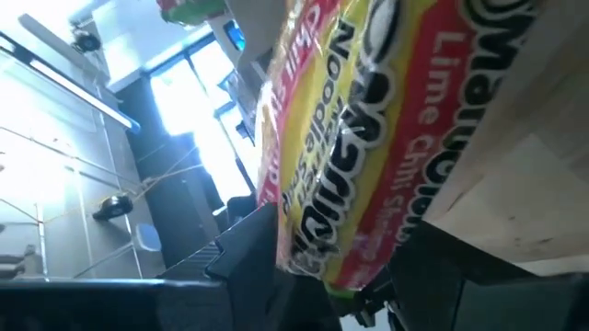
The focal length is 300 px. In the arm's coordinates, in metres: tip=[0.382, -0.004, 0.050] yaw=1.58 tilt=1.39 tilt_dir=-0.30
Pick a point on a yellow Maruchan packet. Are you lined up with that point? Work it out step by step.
Yellow Maruchan packet: at (389, 67)
Going straight down, the gripper lands at: (467, 135)
Gap right in the picture ≈ -0.029 m
Gap up in the picture ≈ 0.054 m
Picture right, in the arm's axes = (cos(yaw), sin(yaw)) = (cos(1.58), sin(1.58)) = (-0.009, 1.000)
Picture up, in the arm's axes = (-sin(yaw), cos(yaw)) = (-1.000, -0.009)
Move = gap right × picture right + gap up × picture up = -0.029 × (-0.009, 1.000) + 0.054 × (-1.000, -0.009) = (-0.054, -0.029) m
Goal = tip + move = (0.382, -0.004) + (-0.054, -0.029) = (0.328, -0.033) m
Length of the move = √((-0.054)² + (-0.029)²) = 0.061 m
Lined up (within 0.02 m)? 0.061 ≥ 0.02, so no
